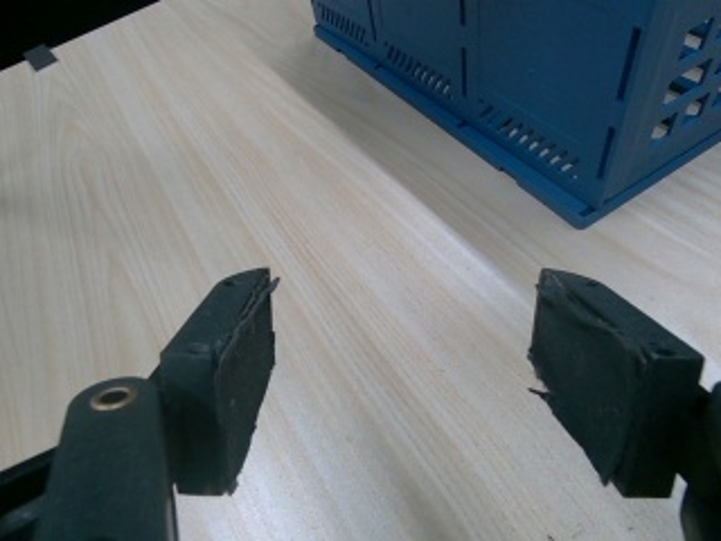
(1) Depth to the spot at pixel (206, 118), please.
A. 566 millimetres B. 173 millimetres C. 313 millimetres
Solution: C.
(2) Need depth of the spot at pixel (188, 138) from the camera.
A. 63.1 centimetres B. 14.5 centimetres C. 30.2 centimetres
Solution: C.
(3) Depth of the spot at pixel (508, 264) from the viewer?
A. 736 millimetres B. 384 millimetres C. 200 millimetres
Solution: C.
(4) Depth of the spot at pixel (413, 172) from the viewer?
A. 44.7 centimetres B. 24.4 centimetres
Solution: B.
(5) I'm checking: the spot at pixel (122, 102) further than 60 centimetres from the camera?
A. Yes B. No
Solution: B.
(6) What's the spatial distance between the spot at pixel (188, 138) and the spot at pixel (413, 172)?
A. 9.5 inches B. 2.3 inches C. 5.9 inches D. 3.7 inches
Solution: C.
